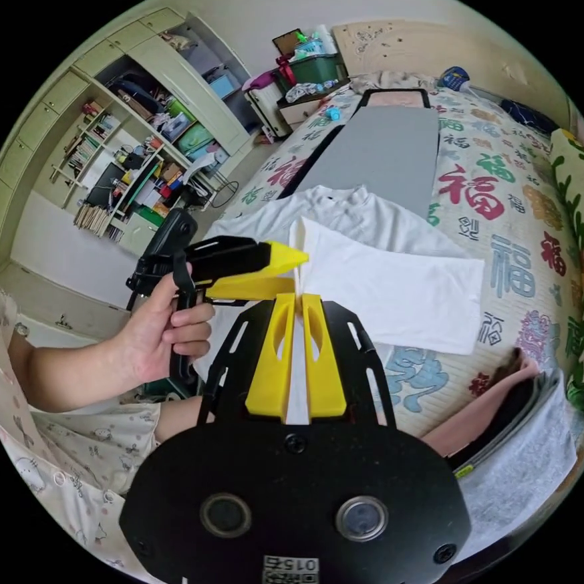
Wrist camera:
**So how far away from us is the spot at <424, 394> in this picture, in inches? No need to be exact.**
Its depth is about 12 in.

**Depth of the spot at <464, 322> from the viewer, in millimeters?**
Looks like 299 mm.

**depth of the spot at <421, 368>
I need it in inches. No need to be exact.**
Depth: 13 in.

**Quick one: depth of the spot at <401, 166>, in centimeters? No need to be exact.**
Depth: 51 cm.

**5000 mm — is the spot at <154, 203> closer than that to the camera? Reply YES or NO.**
YES.

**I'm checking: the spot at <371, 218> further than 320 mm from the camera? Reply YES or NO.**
YES.

